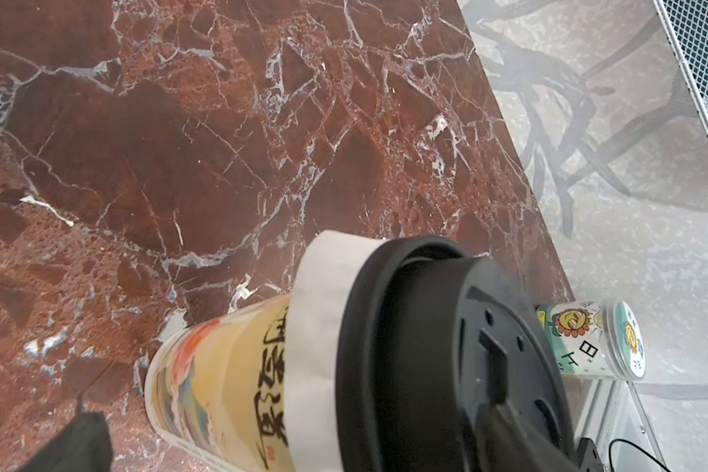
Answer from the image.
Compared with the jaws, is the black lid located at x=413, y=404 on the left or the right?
Right
